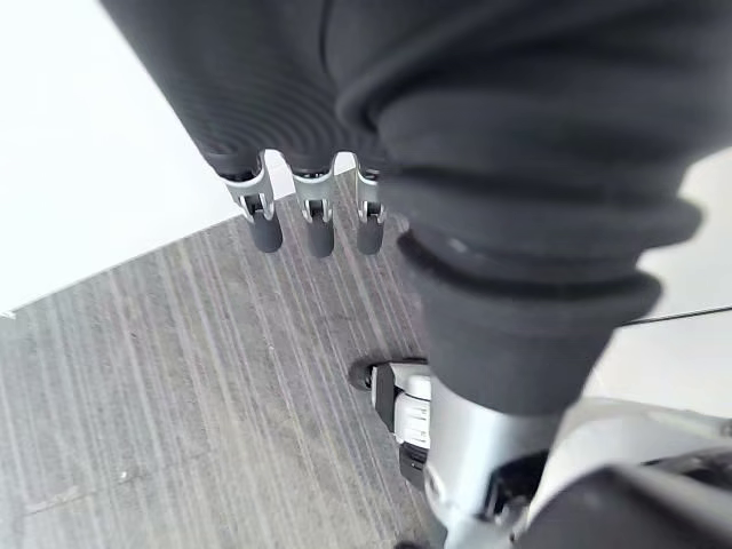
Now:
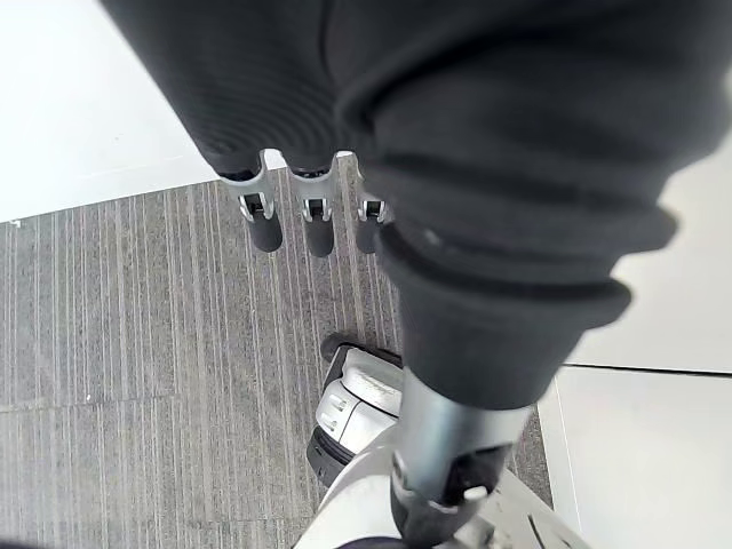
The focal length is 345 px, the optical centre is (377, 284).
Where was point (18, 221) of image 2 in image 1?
[11, 313]
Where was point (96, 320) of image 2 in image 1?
[114, 394]
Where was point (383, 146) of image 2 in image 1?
on the gripper
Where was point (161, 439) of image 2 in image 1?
[208, 499]
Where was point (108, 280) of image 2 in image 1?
[117, 352]
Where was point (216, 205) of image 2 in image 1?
[211, 252]
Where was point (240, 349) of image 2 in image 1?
[268, 389]
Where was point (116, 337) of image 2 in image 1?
[138, 407]
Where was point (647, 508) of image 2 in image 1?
hidden
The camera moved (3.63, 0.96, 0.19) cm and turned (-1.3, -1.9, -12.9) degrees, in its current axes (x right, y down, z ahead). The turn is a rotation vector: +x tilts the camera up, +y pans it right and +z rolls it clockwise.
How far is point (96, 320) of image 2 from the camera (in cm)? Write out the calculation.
In image 1: (114, 394)
Lens distortion: small
With the camera's turn undone = (114, 394) rotated by (1.3, 1.9, 12.9) degrees = (116, 325)
Disparity in x = 116 − 96 = 20 px
Pixels from centre = 116 − 377 = -261 px
Depth = (focal length × move right − pixels from centre × move ahead) / disparity = (345 × 3.63 − (-261) × 0.19) / 20 = (1252.35 − (-49.59)) / 20 = 1301.94 / 20 = 65.1 cm
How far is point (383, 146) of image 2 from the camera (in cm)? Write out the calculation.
In image 1: it moves with the camera, so can't triangulate
Depth ≈ 6.8 cm
